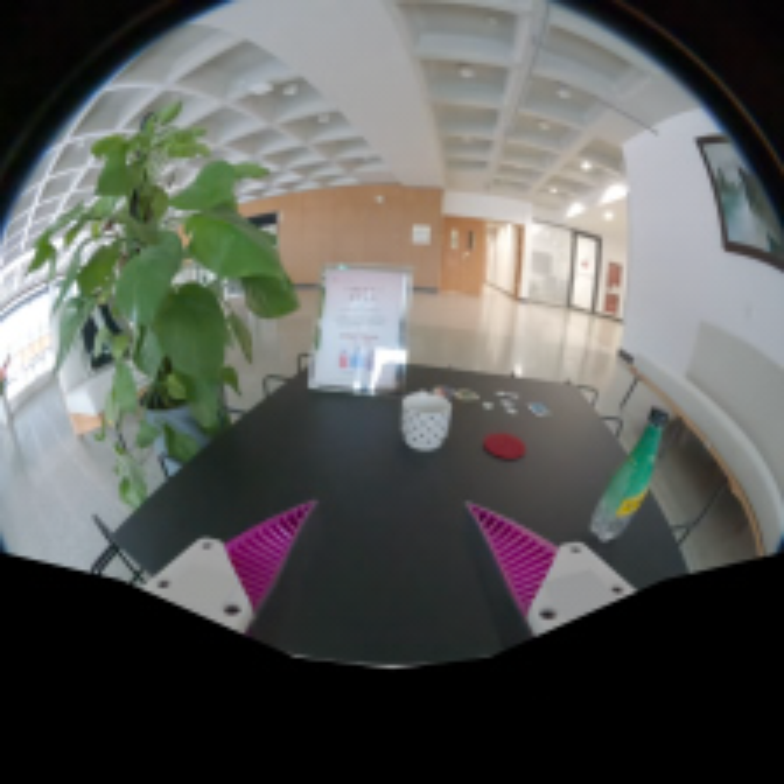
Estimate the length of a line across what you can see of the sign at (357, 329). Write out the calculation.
Physical size ≈ 21.8 cm
Edge pixels: (320, 326), (403, 334)
Size in pixels = √((403 − 320)² + (334 − 326)²) = 83 px
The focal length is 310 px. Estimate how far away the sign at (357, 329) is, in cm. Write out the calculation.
Depth = focal length × physical size / size in pixels = 310 × 21.8 / 83 = 81.4 cm
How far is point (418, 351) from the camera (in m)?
2.881
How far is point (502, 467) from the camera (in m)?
0.517
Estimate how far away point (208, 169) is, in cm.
43.7
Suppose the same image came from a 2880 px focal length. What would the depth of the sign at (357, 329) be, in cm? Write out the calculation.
Depth = focal length × physical size / size in pixels = 2880 × 21.8 / 83 = 756.4 cm
